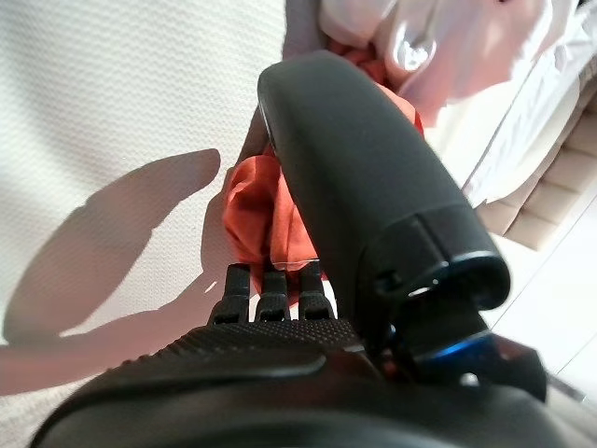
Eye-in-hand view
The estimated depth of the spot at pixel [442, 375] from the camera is 48 mm.
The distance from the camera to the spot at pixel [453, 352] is 48 mm.
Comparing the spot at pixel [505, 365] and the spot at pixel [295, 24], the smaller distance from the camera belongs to the spot at pixel [505, 365].
